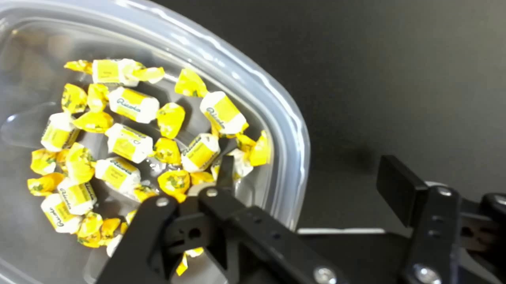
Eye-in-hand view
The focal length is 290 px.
Question: I need the width of the candy at pixel <129, 143>.
Answer: 1.7 centimeters

Question: If you measured the candy at pixel <129, 143> with a tape, what would you get along its longest side?
Answer: 2.9 centimeters

Question: Where along the depth axis is the candy at pixel <129, 143>, counting from the camera?
Answer: 16.5 centimeters

